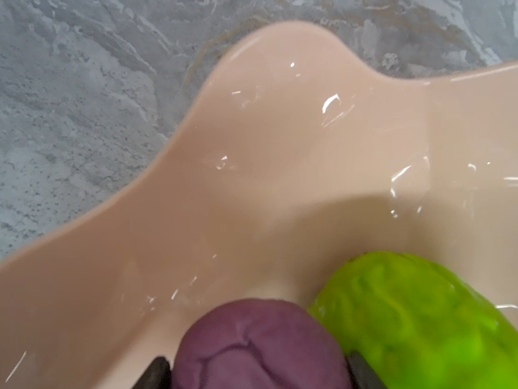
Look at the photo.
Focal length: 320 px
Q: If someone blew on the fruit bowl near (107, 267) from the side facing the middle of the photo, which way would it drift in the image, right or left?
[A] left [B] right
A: [A]
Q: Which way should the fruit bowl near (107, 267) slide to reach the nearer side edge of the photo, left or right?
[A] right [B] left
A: [B]
